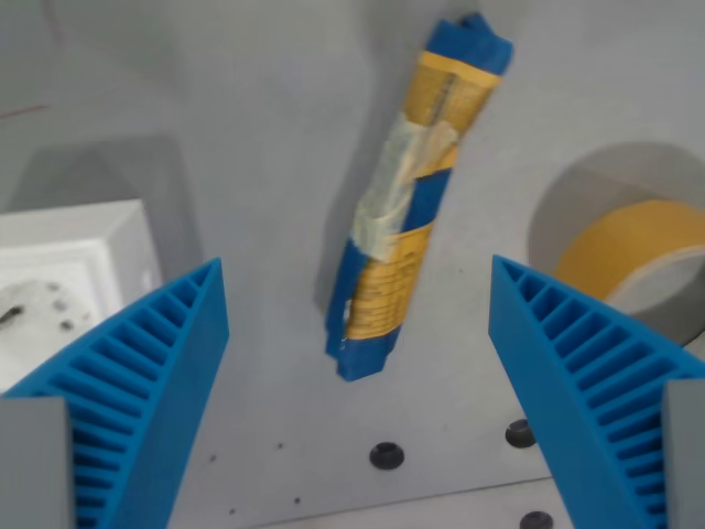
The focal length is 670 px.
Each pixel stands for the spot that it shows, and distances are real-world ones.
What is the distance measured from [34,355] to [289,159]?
132 mm

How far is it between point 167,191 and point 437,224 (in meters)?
0.118

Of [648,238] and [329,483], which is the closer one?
[648,238]

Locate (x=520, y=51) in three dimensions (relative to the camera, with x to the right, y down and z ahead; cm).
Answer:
(6.6, -9.0, 26.6)

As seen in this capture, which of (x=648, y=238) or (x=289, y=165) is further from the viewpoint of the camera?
(x=289, y=165)

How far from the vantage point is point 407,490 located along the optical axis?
13.96 inches

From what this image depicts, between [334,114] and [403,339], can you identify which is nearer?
[334,114]

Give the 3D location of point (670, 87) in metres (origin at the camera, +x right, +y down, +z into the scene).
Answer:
(0.127, -0.077, 0.272)

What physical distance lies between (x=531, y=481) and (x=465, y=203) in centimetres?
15.8

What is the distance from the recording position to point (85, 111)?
276mm

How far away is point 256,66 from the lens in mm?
268

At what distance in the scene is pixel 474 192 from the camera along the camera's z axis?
28.9 cm

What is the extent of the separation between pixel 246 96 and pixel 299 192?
45mm

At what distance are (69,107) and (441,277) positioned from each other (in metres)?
0.173

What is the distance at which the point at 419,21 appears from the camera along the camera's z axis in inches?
10.30

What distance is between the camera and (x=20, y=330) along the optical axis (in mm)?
272

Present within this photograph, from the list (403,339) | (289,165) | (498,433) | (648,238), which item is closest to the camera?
(648,238)

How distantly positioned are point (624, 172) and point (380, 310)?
119 mm

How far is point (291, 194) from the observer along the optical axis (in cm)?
28.9

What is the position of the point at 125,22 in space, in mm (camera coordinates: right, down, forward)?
(-89, -100, 262)

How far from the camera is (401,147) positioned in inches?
9.78

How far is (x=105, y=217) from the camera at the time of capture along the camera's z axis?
10.71 inches

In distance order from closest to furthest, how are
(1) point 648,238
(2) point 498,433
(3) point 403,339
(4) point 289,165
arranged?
(1) point 648,238
(4) point 289,165
(3) point 403,339
(2) point 498,433
